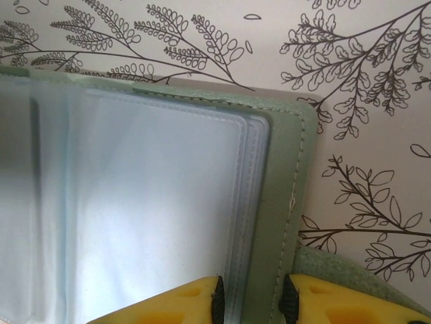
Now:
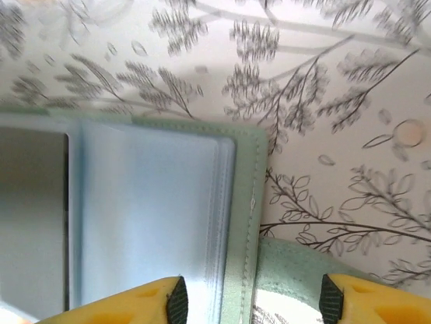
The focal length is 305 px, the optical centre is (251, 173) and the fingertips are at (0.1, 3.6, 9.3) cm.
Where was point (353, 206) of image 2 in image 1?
out of view
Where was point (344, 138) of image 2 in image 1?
out of view
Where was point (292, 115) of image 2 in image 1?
[377, 87]
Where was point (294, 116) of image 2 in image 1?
[381, 88]
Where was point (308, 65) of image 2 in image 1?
[409, 18]
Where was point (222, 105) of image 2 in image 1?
[278, 69]
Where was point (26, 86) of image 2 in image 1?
[13, 34]
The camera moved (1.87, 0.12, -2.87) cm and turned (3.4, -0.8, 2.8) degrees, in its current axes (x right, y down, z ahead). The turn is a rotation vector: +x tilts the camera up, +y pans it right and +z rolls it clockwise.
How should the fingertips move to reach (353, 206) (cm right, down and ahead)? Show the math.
Match in image 1: out of view, so can't triangulate
Depth: about 10.7 cm
Right of the camera = (x - centre x) * depth / focal length = (353 - 251) * 10.7 / 305 = 3.6 cm
Down from the camera = (y - centre y) * depth / focal length = (206 - 173) * 10.7 / 305 = 1.2 cm
From the fingertips = (right, down, depth) - fingertips = (3.6, 1.2, 10.7) - (0.1, 3.6, 9.3) = (3.5, -2.4, 1.4) cm
Would closing now pinch that exact spot? no
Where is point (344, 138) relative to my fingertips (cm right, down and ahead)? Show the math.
Match in image 1: out of view, so can't triangulate
Depth: about 10.5 cm
Right of the camera = (x - centre x) * depth / focal length = (344 - 251) * 10.5 / 305 = 3.2 cm
Down from the camera = (y - centre y) * depth / focal length = (138 - 173) * 10.5 / 305 = -1.2 cm
From the fingertips = (right, down, depth) - fingertips = (3.2, -1.2, 10.5) - (0.1, 3.6, 9.3) = (3.1, -4.8, 1.2) cm
Would closing now pinch that exact spot? no
